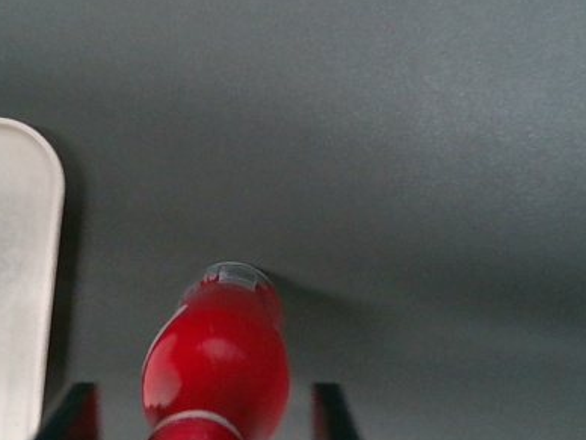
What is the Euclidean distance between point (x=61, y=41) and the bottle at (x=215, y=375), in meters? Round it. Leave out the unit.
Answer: 0.21
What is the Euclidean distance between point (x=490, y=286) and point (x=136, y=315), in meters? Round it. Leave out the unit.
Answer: 0.19
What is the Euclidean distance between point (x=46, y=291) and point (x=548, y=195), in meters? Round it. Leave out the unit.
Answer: 0.27
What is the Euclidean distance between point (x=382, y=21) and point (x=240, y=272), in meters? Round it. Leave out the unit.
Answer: 0.15
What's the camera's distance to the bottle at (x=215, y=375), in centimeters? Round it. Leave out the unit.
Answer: 17
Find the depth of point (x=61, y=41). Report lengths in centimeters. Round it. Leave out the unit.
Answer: 29
